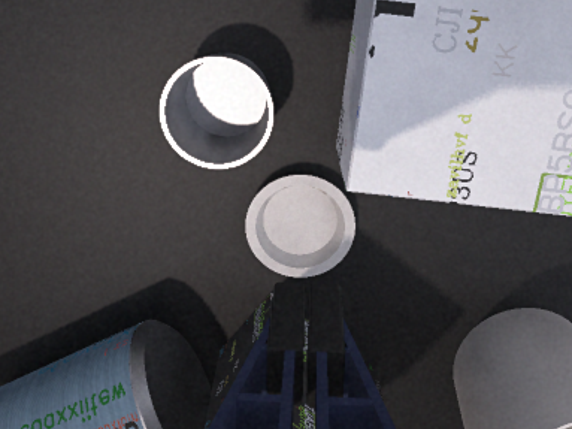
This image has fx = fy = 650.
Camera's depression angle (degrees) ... 69°
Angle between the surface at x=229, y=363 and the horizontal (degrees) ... 90°
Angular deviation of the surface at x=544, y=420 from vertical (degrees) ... 2°
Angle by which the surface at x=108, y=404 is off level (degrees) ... 42°
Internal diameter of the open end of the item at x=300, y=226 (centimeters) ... 4.1 cm
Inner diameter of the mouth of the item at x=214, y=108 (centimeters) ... 4.2 cm
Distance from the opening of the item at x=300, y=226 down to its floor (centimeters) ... 0.9 cm
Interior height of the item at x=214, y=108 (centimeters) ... 3.7 cm
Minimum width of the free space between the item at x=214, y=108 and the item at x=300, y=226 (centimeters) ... 2.2 cm
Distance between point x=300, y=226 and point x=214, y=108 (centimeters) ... 6.9 cm
